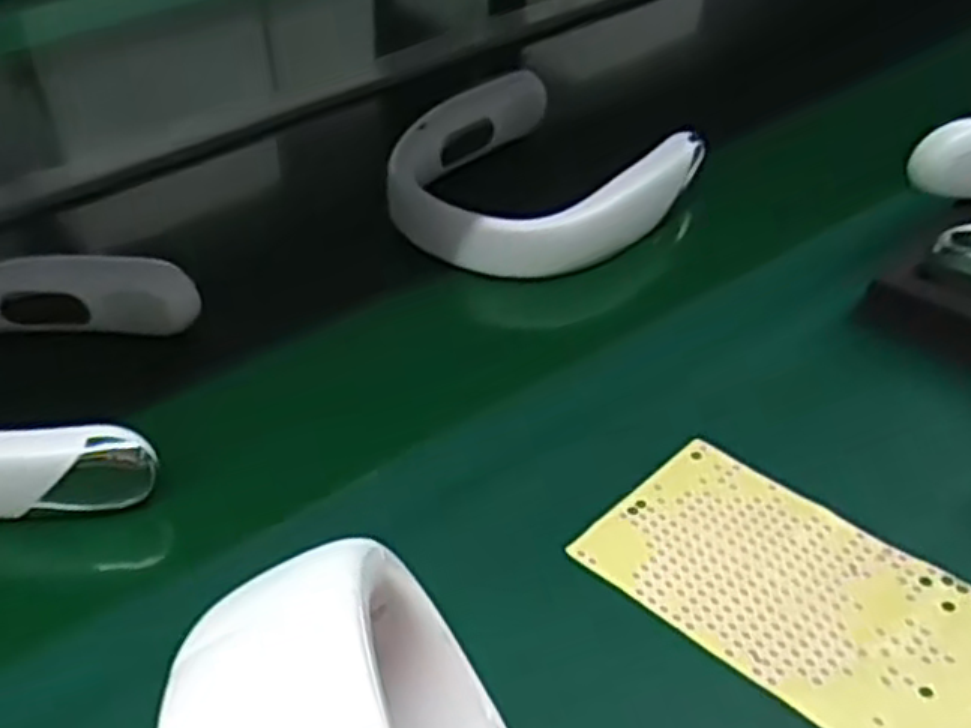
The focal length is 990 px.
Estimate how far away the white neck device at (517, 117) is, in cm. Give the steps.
Edges: (387, 163), (702, 163)
Actual size: about 22.9 cm
Size in the image = 702 - 387 = 315 px
Distance = focal length * actual size / size in the image = 990 * 22.9 / 315 = 72.0 cm
